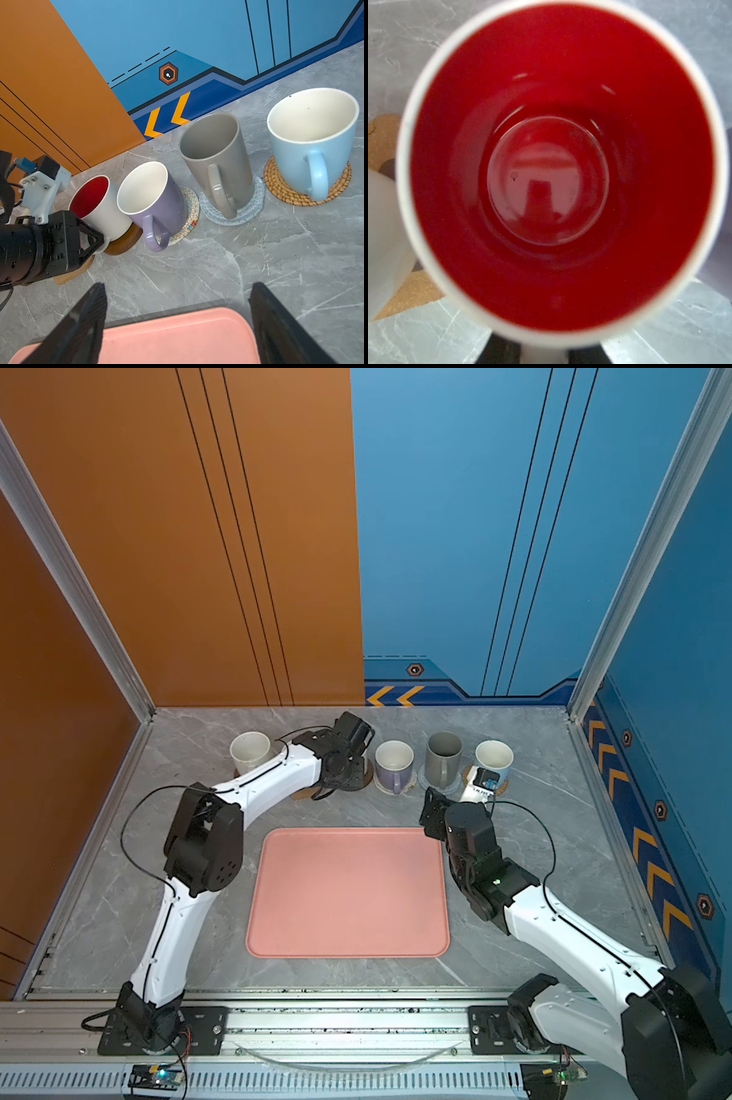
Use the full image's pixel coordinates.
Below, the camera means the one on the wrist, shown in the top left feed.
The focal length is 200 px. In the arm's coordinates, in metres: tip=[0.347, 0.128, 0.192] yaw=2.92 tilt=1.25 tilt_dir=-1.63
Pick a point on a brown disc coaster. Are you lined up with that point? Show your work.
Brown disc coaster: at (123, 243)
Where the gripper would land if lowered vertically: (254, 339)
Error right in the picture ≈ -0.191 m
Error up in the picture ≈ 0.137 m
Picture right, in the arm's axes = (cos(yaw), sin(yaw)) = (cos(2.92), sin(2.92)) = (-0.976, 0.220)
Picture up, in the arm's axes = (-sin(yaw), cos(yaw)) = (-0.220, -0.976)
Move = error right × picture right + error up × picture up = -0.191 × (-0.976, 0.220) + 0.137 × (-0.220, -0.976) = (0.156, -0.176) m
Goal = tip + move = (0.347, 0.128) + (0.156, -0.176) = (0.503, -0.048) m
Distance to move = √(0.156² + (-0.176)²) = 0.235 m
Lined up (within 0.02 m)? 0.235 ≥ 0.02, so no
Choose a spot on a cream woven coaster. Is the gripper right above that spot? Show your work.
Cream woven coaster: at (192, 214)
Where the gripper would land if lowered vertically: (254, 339)
Error right in the picture ≈ -0.062 m
Error up in the picture ≈ 0.159 m
Picture right, in the arm's axes = (cos(yaw), sin(yaw)) = (cos(2.92), sin(2.92)) = (-0.976, 0.220)
Picture up, in the arm's axes = (-sin(yaw), cos(yaw)) = (-0.220, -0.976)
Move = error right × picture right + error up × picture up = -0.062 × (-0.976, 0.220) + 0.159 × (-0.220, -0.976) = (0.026, -0.169) m
Goal = tip + move = (0.347, 0.128) + (0.026, -0.169) = (0.373, -0.041) m
Distance to move = √(0.026² + (-0.169)²) = 0.171 m
Lined up (within 0.02 m)? 0.171 ≥ 0.02, so no
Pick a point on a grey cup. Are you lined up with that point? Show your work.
Grey cup: at (215, 167)
Where the gripper would land if lowered vertically: (254, 339)
Error right in the picture ≈ 0.010 m, ignoring height (the point only appears left of the landing spot because of the viewpoint)
Error up in the picture ≈ 0.139 m
Picture right, in the arm's axes = (cos(yaw), sin(yaw)) = (cos(2.92), sin(2.92)) = (-0.976, 0.220)
Picture up, in the arm's axes = (-sin(yaw), cos(yaw)) = (-0.220, -0.976)
Move = error right × picture right + error up × picture up = 0.010 × (-0.976, 0.220) + 0.139 × (-0.220, -0.976) = (-0.040, -0.133) m
Goal = tip + move = (0.347, 0.128) + (-0.040, -0.133) = (0.307, -0.005) m
Distance to move = √((-0.040)² + (-0.133)²) = 0.139 m
Lined up (within 0.02 m)? 0.139 ≥ 0.02, so no
